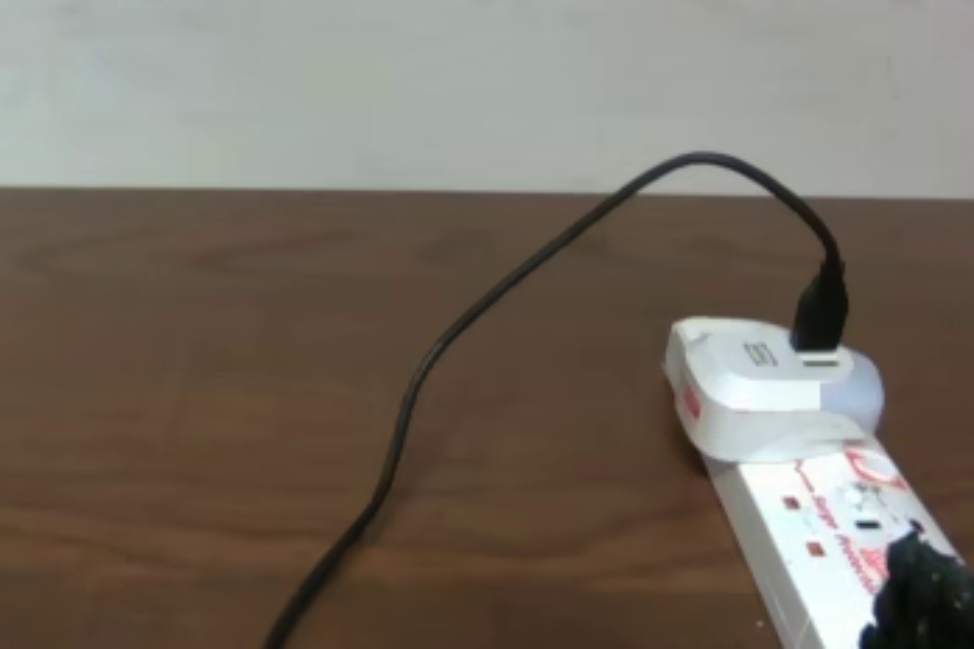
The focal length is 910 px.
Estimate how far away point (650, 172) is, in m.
0.587
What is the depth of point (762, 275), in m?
0.516
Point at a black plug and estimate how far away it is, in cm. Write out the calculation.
Location: (821, 317)
Edges: (820, 267), (820, 351)
Apparent span = 351 - 267 = 84 px
Real span: about 3.1 cm
Distance from the camera = focal length * real span / apparent span = 910 * 3.1 / 84 = 33.6 cm
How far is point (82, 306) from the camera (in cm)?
48.6
